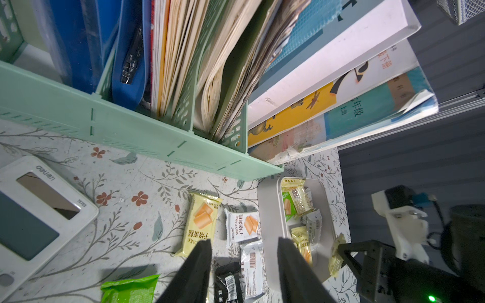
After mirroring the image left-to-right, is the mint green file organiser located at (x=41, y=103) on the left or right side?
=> right
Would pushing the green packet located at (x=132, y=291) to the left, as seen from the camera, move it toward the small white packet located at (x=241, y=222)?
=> no
